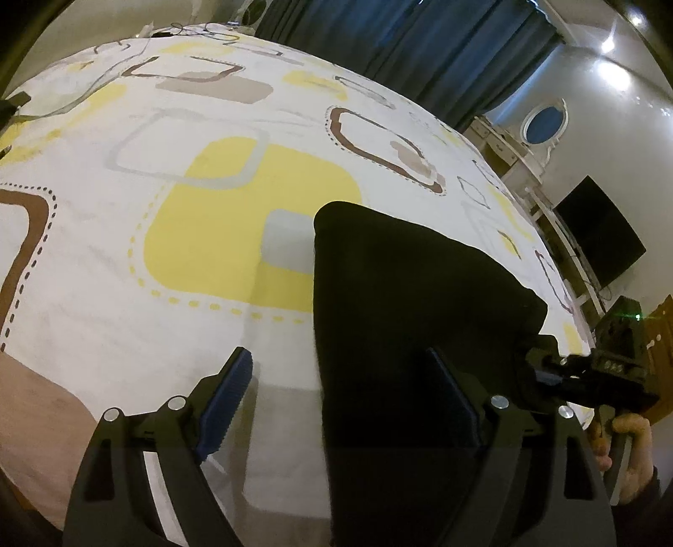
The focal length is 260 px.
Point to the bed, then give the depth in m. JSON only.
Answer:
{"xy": [210, 177], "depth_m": 0.193}

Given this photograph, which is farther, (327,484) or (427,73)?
(427,73)

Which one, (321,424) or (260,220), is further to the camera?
(260,220)

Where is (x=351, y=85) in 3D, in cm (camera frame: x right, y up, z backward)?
(4.6, 70.0, -72.5)

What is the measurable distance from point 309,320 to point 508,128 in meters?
3.597

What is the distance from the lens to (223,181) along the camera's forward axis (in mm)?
196

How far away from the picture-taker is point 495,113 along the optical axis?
2334 millimetres

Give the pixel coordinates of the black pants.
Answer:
[404, 320]

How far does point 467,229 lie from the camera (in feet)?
1.295

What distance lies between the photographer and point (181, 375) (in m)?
0.108

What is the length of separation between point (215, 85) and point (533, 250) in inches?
36.62

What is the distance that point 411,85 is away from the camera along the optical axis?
2.258 m

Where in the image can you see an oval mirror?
[543, 126]

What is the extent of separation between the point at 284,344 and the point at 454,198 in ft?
1.495

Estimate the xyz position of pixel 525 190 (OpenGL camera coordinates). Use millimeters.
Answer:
(1761, 843, -1827)

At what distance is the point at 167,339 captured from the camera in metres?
0.113

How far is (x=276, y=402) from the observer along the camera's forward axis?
0.407ft

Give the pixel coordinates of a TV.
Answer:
(602, 236)

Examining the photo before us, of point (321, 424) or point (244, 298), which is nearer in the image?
point (321, 424)

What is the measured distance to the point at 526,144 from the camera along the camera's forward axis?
6.558 ft

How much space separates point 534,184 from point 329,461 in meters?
2.800
